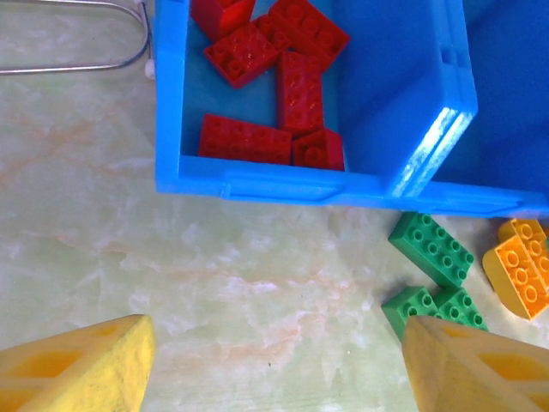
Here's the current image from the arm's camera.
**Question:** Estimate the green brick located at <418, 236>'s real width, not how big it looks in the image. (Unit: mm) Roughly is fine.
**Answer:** 34 millimeters

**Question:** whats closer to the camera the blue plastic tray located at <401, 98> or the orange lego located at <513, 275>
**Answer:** The blue plastic tray

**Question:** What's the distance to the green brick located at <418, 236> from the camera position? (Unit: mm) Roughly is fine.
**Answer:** 262 millimeters

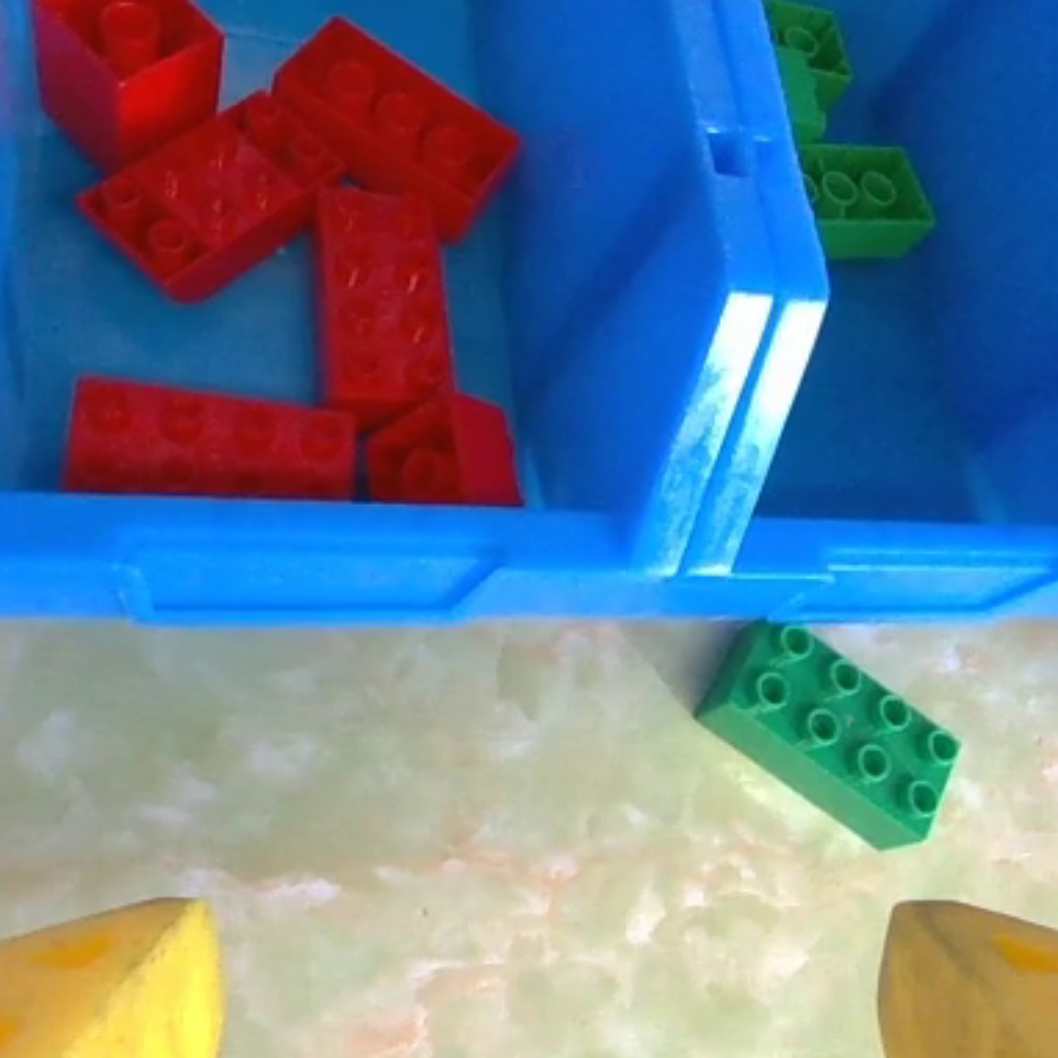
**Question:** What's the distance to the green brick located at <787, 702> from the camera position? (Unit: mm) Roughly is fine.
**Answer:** 278 millimeters

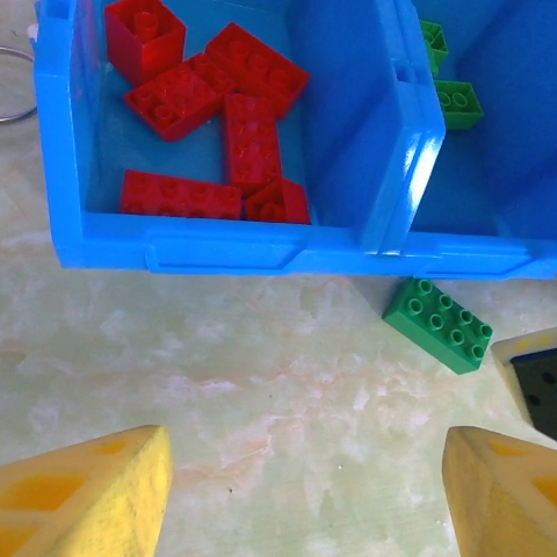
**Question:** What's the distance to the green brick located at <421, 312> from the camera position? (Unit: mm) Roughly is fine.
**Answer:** 278 millimeters

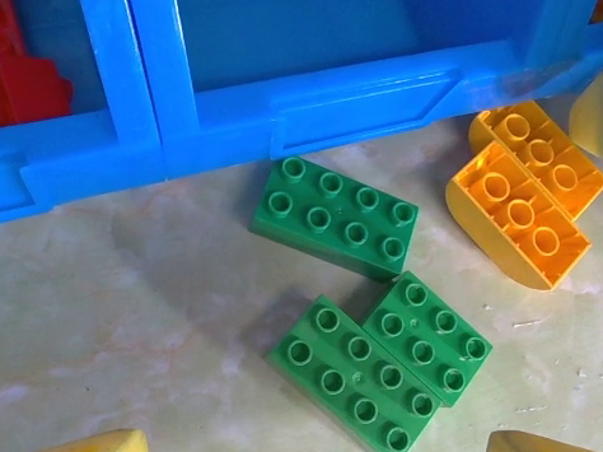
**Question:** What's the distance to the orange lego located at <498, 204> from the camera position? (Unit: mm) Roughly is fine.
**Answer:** 220 millimeters

